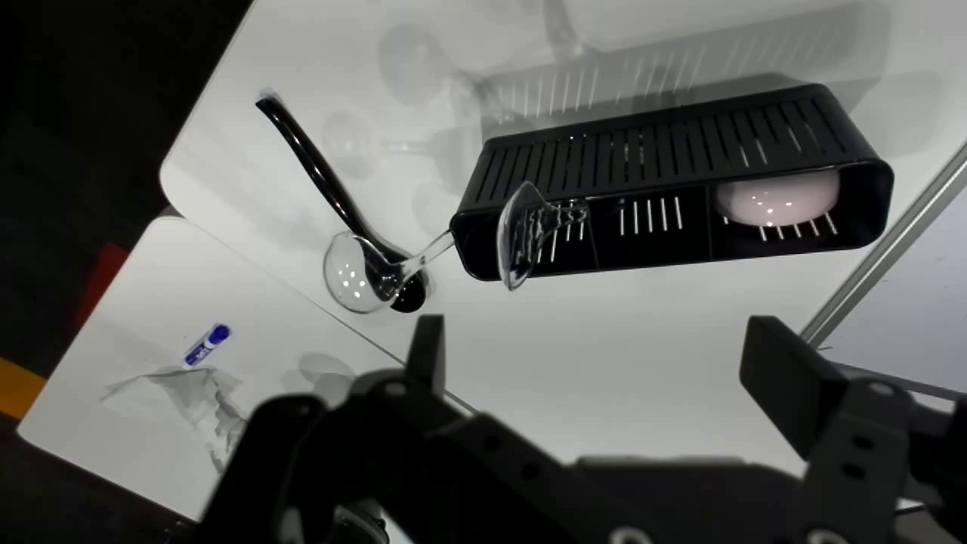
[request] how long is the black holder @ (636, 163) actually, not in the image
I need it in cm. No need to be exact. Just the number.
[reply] 24
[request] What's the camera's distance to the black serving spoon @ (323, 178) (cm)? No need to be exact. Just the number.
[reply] 50
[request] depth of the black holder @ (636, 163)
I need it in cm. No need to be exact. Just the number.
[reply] 36
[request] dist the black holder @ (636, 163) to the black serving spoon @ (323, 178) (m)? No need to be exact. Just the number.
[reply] 0.28
